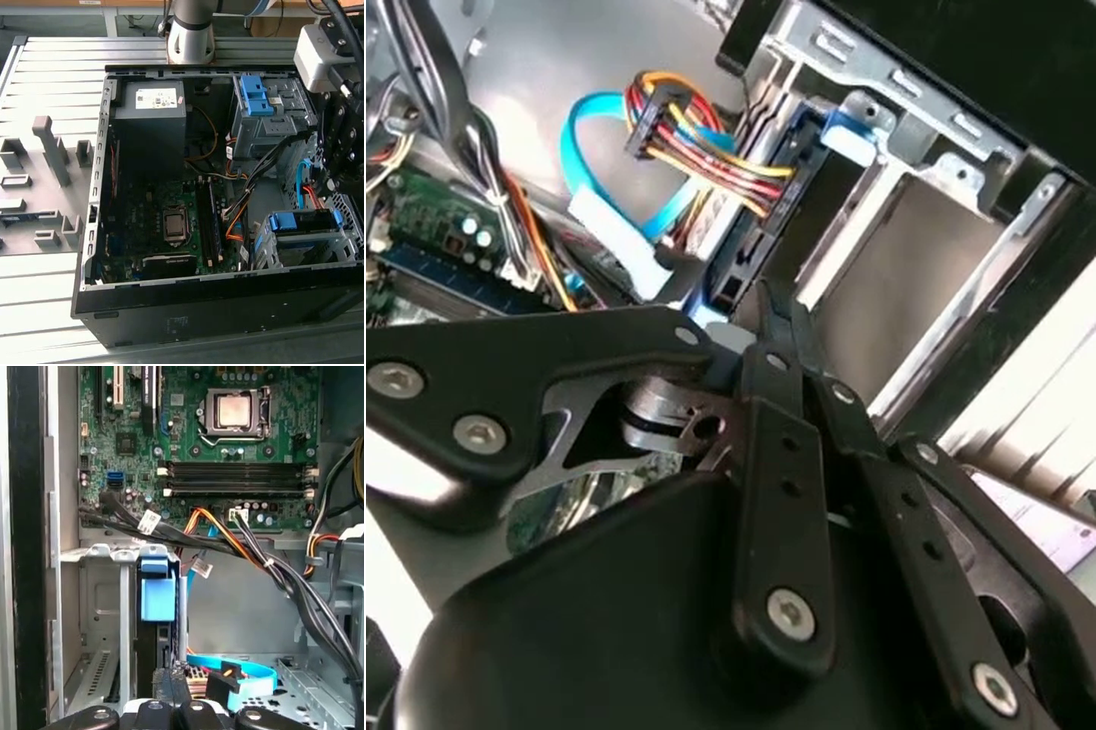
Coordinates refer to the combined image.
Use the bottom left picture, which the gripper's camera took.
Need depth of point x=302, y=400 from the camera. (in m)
0.347
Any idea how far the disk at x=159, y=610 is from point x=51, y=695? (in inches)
3.3
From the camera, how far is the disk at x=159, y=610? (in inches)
8.0
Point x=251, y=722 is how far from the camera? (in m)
0.105
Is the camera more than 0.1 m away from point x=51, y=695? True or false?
True
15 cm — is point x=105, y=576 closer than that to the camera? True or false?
False
